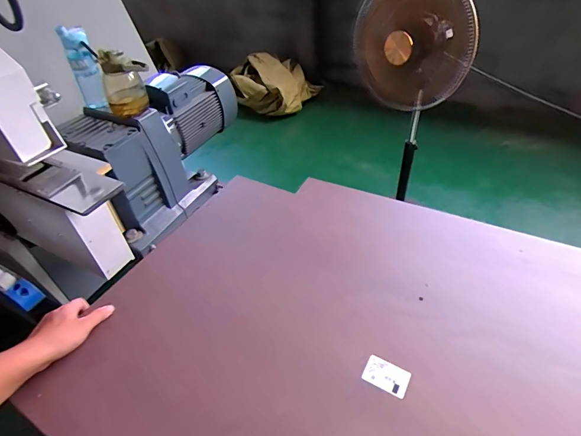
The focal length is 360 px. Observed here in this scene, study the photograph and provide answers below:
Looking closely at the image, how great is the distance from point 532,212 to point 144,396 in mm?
2054

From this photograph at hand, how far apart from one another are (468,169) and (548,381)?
1903 millimetres

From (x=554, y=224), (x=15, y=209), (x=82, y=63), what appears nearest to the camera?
(x=15, y=209)

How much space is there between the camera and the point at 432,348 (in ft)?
1.783

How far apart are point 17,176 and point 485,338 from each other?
1.193 metres

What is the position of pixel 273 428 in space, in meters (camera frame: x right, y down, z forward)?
(-0.023, 0.289, 0.500)

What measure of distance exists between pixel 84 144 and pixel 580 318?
1.272 meters

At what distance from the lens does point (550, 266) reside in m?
0.643

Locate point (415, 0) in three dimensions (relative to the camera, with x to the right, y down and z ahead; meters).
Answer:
(0.449, -0.781, 1.312)

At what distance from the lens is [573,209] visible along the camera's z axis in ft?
5.901

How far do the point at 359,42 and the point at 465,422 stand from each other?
58.28 inches

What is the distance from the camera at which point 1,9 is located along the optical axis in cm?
106.6

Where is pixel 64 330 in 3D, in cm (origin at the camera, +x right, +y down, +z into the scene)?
(-34.4, 17.2, 55.4)

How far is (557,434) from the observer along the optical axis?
17.79 inches

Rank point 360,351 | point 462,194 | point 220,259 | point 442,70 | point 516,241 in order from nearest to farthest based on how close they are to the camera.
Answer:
1. point 360,351
2. point 516,241
3. point 220,259
4. point 442,70
5. point 462,194

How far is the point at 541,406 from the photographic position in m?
0.474

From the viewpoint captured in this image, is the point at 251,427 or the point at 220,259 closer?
the point at 251,427

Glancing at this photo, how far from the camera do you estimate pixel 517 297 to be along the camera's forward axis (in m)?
0.586

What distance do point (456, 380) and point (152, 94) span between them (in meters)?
1.294

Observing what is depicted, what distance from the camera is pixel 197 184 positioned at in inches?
57.42

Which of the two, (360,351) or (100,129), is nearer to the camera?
(360,351)

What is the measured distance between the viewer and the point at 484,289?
1.978 ft

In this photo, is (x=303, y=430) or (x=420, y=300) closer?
(x=303, y=430)
